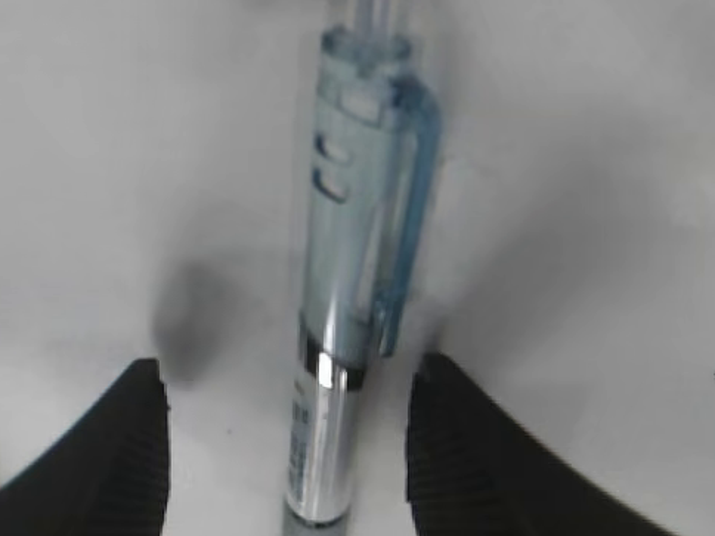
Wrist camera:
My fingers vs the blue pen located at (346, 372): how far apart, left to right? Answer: 0.4 inches right
